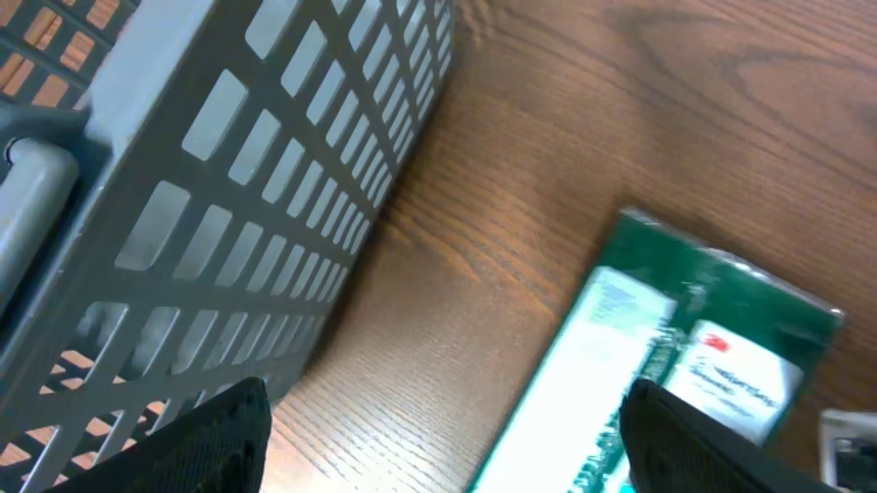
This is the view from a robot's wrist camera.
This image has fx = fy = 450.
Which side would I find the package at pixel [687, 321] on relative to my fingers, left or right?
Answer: right
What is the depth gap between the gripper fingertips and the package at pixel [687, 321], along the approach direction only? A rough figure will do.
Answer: around 17 cm
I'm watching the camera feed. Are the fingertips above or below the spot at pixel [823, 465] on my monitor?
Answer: above
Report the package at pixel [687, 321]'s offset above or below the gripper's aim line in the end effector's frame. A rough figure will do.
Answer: down: 10 cm
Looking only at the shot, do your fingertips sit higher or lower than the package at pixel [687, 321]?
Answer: lower
